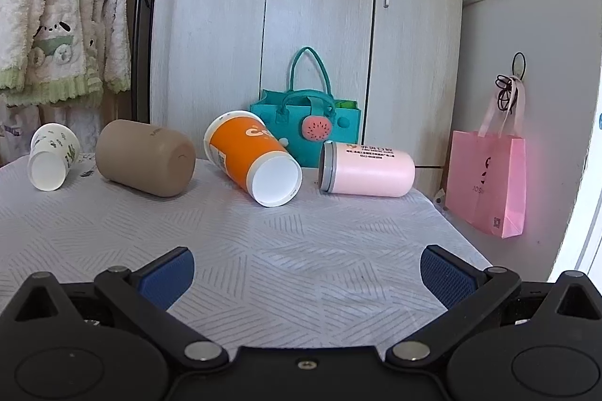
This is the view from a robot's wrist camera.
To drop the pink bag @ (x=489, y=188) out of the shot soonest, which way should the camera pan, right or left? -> left
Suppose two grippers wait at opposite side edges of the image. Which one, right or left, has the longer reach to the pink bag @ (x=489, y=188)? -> left
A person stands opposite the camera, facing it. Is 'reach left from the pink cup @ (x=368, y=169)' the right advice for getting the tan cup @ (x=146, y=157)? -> no
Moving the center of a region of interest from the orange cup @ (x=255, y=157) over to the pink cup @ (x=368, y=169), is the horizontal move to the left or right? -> right
